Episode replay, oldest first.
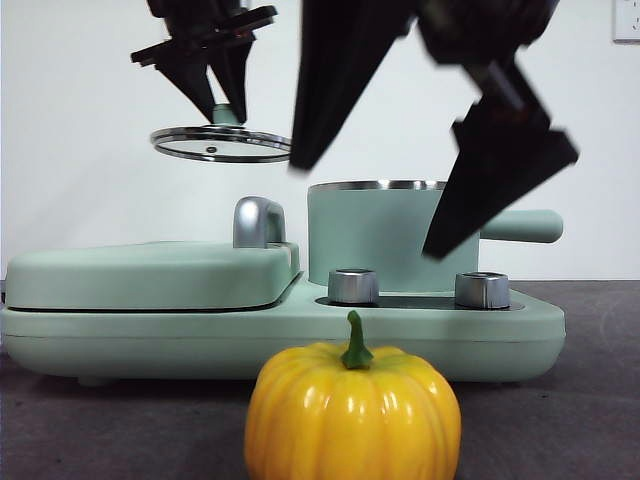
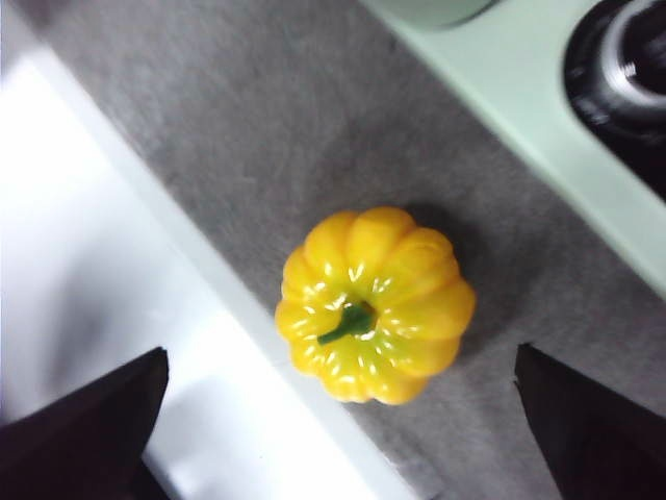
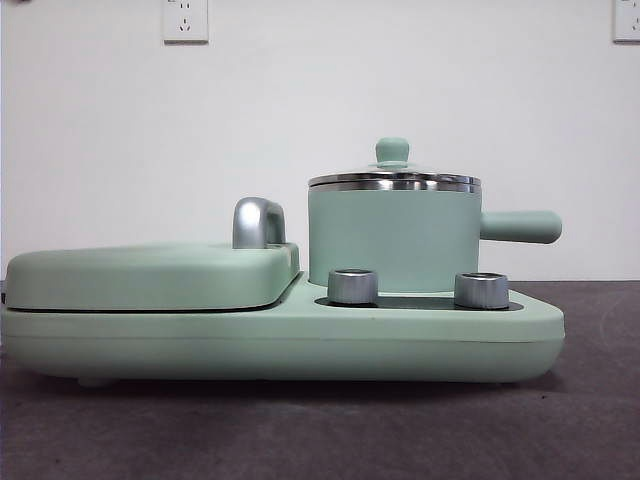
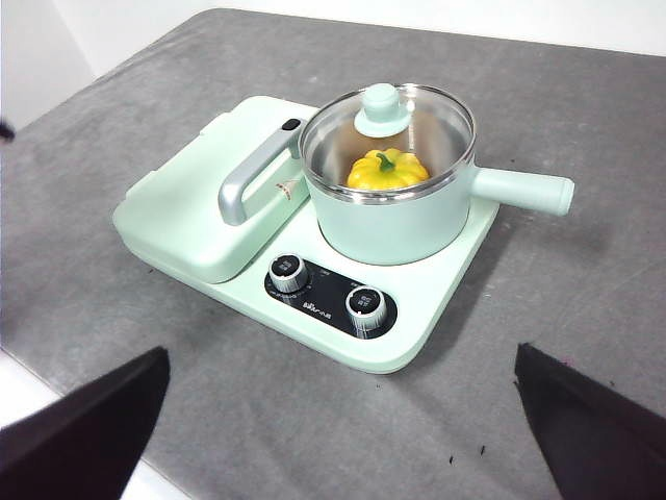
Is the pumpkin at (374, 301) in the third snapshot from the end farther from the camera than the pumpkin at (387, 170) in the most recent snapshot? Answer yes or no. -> no
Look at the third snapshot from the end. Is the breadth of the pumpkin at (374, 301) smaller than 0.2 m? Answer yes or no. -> yes
